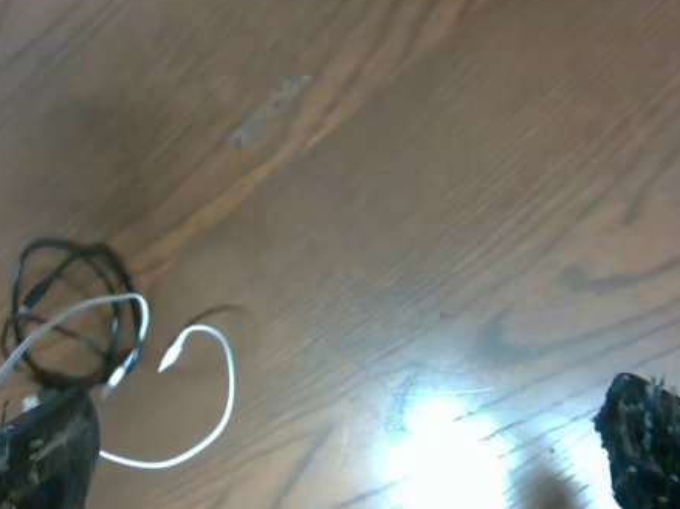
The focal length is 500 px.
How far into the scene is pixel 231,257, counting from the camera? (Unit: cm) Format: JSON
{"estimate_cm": 40.5}

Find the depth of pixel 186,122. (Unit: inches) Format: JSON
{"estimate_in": 15.9}

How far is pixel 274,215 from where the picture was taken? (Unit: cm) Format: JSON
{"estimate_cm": 39.3}

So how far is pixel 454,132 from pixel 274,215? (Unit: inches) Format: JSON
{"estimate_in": 5.8}

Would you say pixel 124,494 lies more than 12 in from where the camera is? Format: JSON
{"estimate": true}

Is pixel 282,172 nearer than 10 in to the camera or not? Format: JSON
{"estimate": false}

